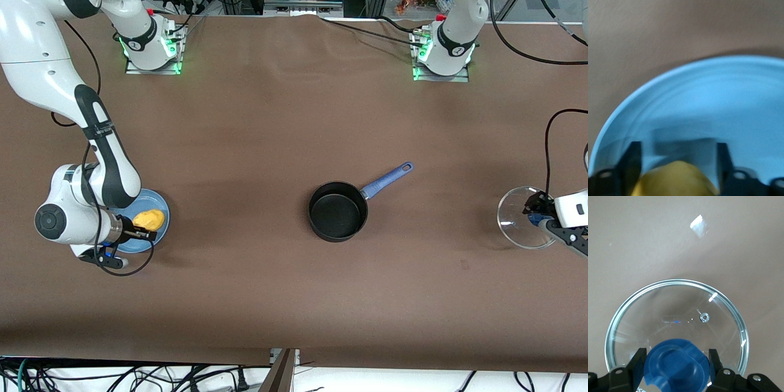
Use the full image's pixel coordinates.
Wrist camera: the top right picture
What's nearer the fingertips, the potato @ [672, 189] or the light-blue plate @ [772, 111]? the potato
